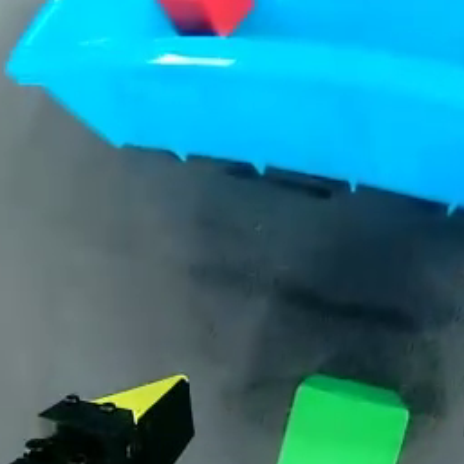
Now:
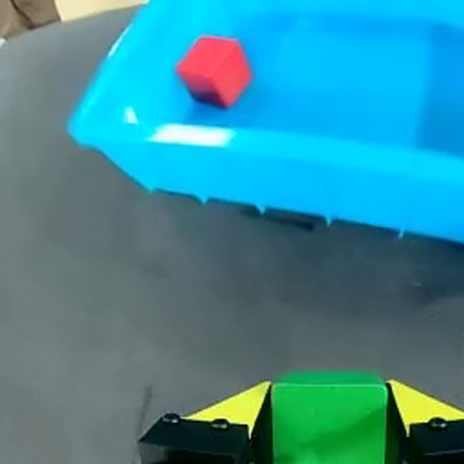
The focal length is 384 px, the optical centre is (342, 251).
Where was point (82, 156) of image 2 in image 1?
[47, 109]
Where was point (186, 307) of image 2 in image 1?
[160, 298]
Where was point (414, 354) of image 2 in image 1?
[461, 368]
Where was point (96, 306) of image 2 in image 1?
[54, 293]
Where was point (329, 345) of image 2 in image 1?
[350, 354]
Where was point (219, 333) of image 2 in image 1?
[202, 333]
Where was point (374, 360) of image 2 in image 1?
[410, 375]
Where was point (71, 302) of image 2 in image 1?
[27, 288]
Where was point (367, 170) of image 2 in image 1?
[440, 107]
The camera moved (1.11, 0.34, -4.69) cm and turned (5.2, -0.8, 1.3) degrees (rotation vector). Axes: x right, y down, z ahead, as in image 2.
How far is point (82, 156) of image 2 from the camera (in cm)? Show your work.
Match in image 1: (47, 109)
Lens distortion: too large to triangulate
Depth by eye ≈ 21.6 cm
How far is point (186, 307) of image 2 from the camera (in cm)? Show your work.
Match in image 1: (160, 298)
Lens distortion: too large to triangulate
Depth by eye ≈ 17.8 cm
